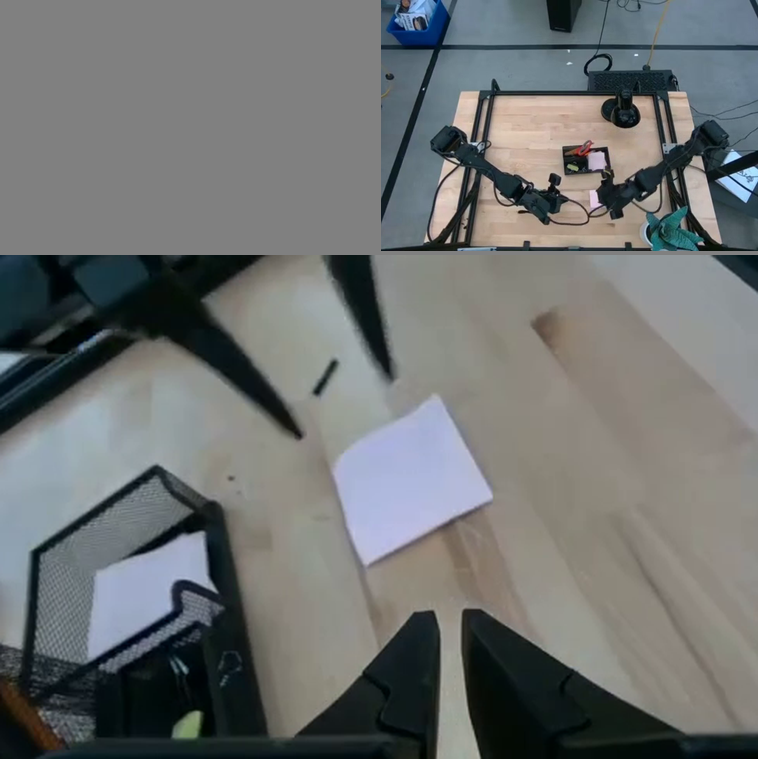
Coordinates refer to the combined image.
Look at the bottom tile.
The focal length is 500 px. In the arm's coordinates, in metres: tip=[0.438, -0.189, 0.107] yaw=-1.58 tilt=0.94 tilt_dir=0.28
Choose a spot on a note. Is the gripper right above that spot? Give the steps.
Note: pixel (410, 479)
Where the gripper would land: (526, 715)
Offset right in the image ≈ -0.044 m
Offset up in the image ≈ 0.124 m
Image right, in the arm's axes = (cos(yaw), sin(yaw)) = (cos(-1.58), sin(-1.58)) = (-0.009, -1.000)
Image up, in the arm's axes = (-sin(yaw), cos(yaw)) = (1.000, -0.009)
Move = offset right × image right + offset up × image up = -0.044 × (-0.009, -1.000) + 0.124 × (1.000, -0.009) = (0.124, 0.043) m
New position = tip + move = (0.438, -0.189) + (0.124, 0.043) = (0.562, -0.146) m
Distance to move = √(0.124² + 0.043²) = 0.131 m
Lined up (within 0.02 m)? 0.131 ≥ 0.02, so no
